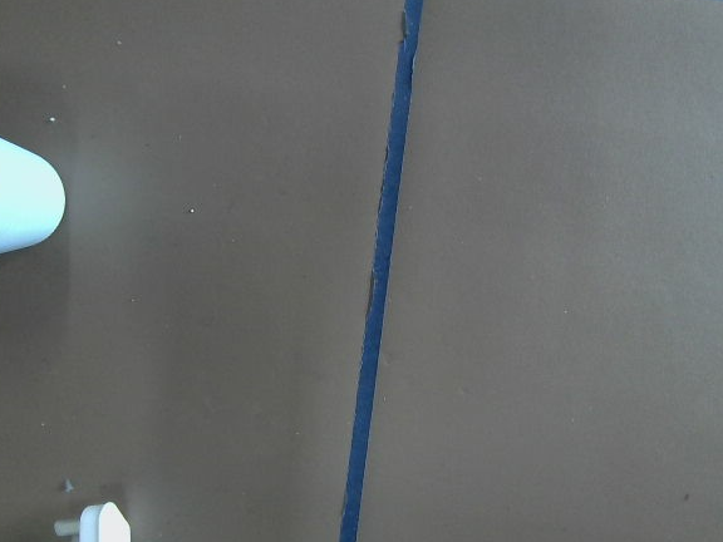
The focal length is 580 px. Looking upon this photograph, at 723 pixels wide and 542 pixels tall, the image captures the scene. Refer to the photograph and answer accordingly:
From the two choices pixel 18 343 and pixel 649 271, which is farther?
pixel 18 343

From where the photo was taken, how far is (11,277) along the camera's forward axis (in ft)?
1.161

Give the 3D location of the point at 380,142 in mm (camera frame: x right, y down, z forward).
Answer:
(11, -74, 335)

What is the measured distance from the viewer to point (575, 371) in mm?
336

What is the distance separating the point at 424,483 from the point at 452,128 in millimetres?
209

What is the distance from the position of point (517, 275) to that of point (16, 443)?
32.2 centimetres

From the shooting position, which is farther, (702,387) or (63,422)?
(63,422)

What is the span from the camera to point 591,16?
1.059 ft

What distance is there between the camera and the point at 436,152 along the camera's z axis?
0.333 metres

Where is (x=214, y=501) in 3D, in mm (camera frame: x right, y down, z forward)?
(-90, 141, 355)

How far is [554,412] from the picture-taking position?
1.111 ft

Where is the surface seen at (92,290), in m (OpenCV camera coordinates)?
(-0.163, 0.012, 0.351)

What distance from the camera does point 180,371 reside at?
35.1 cm

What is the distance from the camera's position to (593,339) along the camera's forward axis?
1.097ft

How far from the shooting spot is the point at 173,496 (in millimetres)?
356

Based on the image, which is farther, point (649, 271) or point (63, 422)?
point (63, 422)

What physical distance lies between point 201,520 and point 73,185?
217 millimetres

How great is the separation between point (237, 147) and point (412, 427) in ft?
0.638

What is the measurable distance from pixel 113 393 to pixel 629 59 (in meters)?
0.358

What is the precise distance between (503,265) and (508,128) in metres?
0.078

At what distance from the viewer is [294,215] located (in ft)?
1.118
